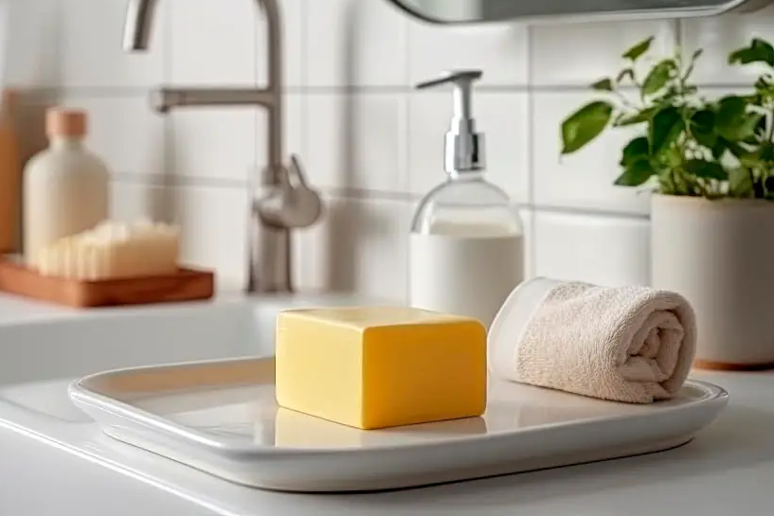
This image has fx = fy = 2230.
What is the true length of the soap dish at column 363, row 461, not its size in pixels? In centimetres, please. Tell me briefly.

Roughly 29.9cm.

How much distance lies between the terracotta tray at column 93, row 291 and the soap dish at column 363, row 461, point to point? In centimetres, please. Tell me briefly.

My estimate is 56.4cm.

